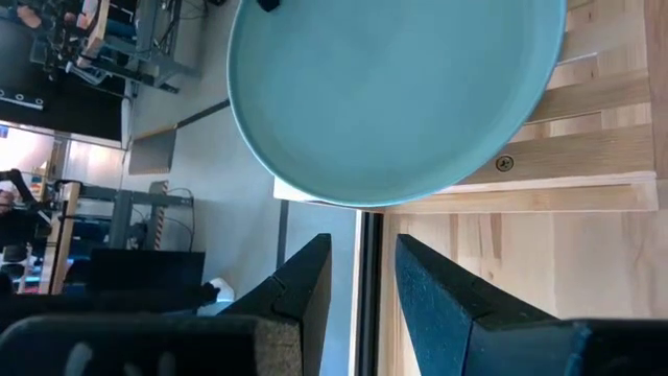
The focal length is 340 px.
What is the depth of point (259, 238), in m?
2.072
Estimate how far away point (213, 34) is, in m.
3.007
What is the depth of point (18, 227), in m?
2.383
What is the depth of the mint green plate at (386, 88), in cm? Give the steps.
Real span ≈ 17.0 cm
Edges: (232, 103), (537, 103)
Apparent span = 537 - 232 = 305 px
Distance = focal length * real span / apparent span = 340 * 17.0 / 305 = 19.0 cm
